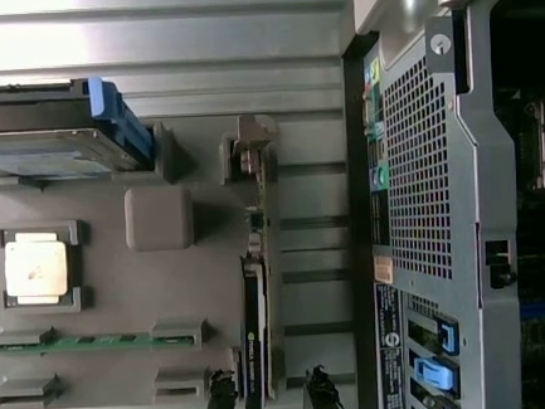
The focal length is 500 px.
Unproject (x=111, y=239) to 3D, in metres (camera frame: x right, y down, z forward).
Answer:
(-0.117, 0.026, 0.353)

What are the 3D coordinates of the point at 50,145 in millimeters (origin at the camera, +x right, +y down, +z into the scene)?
(-104, -28, 229)

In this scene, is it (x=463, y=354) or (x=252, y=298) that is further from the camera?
(x=252, y=298)

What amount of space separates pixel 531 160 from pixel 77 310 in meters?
0.34

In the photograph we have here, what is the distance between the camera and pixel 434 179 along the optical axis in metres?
0.25

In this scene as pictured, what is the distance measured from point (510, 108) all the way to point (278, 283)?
208 millimetres

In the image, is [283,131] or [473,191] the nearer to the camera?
[473,191]

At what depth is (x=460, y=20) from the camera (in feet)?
0.74

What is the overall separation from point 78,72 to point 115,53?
0.03m

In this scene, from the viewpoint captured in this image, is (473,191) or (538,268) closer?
(473,191)

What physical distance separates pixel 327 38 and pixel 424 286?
8.10 inches

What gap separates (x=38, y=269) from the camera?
0.33 m

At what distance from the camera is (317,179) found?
374mm

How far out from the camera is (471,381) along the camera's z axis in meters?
0.21

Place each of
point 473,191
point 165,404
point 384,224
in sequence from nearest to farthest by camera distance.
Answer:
point 473,191 → point 384,224 → point 165,404

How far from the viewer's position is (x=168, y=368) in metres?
0.35

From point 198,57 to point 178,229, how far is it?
19.4 centimetres

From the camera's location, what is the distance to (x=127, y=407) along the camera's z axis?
35.2 cm

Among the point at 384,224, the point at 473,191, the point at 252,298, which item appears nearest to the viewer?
the point at 473,191

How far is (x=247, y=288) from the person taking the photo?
0.28 meters

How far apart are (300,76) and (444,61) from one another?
0.17m

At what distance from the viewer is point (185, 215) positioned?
0.22 metres

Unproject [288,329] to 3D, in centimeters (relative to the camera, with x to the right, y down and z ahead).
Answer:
(1.2, 9.4, 36.6)
